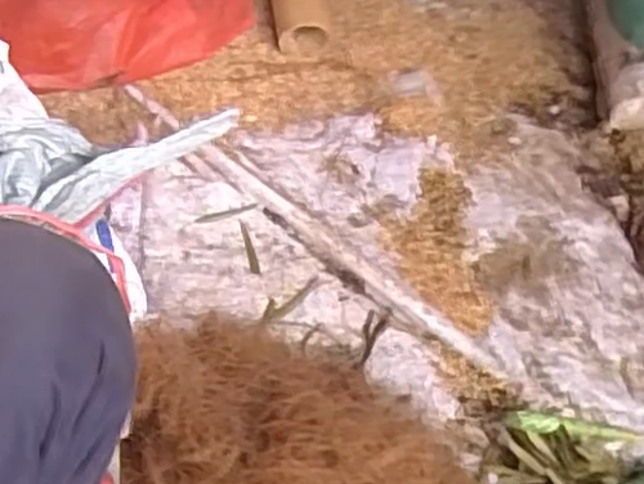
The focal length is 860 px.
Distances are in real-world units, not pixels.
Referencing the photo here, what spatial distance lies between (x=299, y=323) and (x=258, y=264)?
9.0 cm

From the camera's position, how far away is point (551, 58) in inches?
54.20

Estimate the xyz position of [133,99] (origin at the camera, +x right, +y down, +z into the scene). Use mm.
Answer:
(-250, -188, 1111)

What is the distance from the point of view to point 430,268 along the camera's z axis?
103.1cm

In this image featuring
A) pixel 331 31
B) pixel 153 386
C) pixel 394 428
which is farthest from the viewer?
pixel 331 31

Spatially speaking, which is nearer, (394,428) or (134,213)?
(394,428)

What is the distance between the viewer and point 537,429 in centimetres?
90.4

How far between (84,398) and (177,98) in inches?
32.48

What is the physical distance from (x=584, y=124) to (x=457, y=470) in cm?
60.6

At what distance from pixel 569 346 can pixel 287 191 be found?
0.35 m

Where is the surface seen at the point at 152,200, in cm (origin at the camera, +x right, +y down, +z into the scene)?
(-20.3, -4.9, 101.6)

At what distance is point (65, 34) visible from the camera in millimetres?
1002

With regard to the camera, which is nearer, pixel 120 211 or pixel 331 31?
pixel 120 211

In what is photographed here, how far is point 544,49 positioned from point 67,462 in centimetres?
117.7

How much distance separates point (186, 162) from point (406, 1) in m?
0.55

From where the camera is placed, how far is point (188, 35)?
3.700 feet

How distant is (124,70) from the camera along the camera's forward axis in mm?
1098

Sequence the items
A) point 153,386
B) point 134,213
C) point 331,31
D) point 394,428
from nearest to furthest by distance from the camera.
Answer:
1. point 153,386
2. point 394,428
3. point 134,213
4. point 331,31

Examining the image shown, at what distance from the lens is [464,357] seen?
95.8cm

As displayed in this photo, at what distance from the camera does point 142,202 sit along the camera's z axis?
1.01 metres

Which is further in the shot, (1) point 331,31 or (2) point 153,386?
(1) point 331,31

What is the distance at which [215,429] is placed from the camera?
0.73 meters

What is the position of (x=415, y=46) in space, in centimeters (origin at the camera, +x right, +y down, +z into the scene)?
(14.0, -30.1, 134.2)
